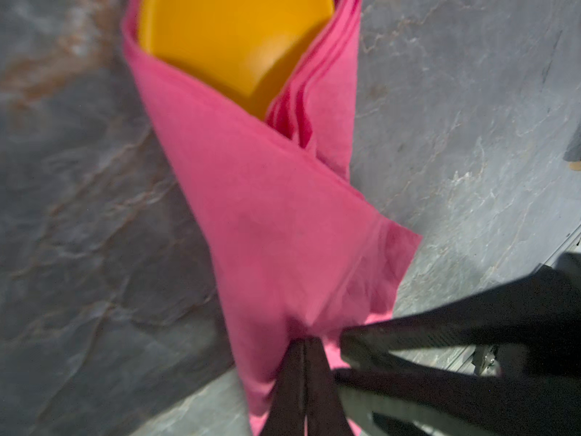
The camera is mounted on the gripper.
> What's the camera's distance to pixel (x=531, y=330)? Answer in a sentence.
Looking through the camera, pixel (x=531, y=330) is about 2.7 in away.
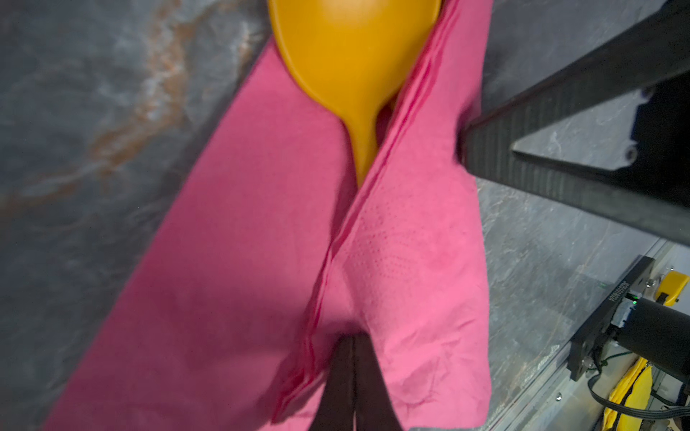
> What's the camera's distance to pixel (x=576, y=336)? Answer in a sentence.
Looking through the camera, pixel (x=576, y=336) is about 10.2 in away.
